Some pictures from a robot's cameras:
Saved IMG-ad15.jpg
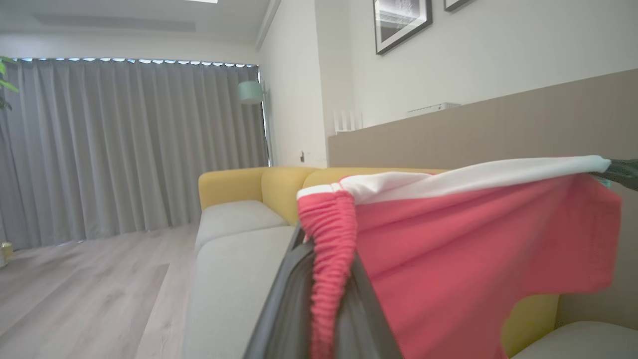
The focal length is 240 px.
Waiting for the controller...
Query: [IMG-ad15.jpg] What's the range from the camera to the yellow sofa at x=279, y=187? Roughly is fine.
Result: 190 cm
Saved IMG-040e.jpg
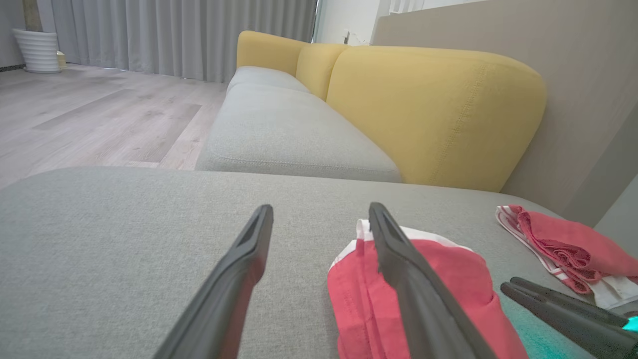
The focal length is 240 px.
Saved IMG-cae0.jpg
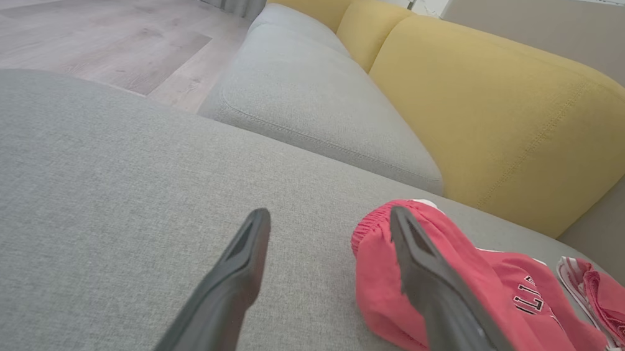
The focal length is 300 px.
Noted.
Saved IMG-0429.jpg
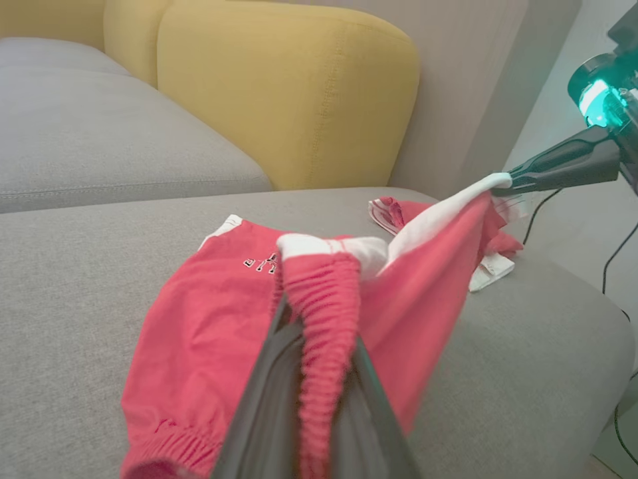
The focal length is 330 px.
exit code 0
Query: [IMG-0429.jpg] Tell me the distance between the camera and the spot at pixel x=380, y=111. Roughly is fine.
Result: 74 cm
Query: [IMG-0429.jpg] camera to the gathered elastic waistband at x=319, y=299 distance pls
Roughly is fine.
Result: 8 cm
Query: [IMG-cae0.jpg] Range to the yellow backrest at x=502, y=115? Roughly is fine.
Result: 66 cm
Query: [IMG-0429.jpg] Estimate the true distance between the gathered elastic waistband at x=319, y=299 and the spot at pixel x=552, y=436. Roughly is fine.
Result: 32 cm
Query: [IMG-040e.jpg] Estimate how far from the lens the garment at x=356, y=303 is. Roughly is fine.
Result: 18 cm
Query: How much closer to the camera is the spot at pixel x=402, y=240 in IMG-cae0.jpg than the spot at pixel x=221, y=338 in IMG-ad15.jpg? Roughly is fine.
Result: 45 cm
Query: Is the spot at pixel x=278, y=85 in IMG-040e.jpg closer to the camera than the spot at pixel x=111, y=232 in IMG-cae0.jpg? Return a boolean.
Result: False
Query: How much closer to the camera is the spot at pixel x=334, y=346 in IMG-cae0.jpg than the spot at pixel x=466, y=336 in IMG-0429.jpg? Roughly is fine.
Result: 13 cm
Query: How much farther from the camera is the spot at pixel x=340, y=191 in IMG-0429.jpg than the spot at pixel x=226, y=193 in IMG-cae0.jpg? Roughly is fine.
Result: 33 cm
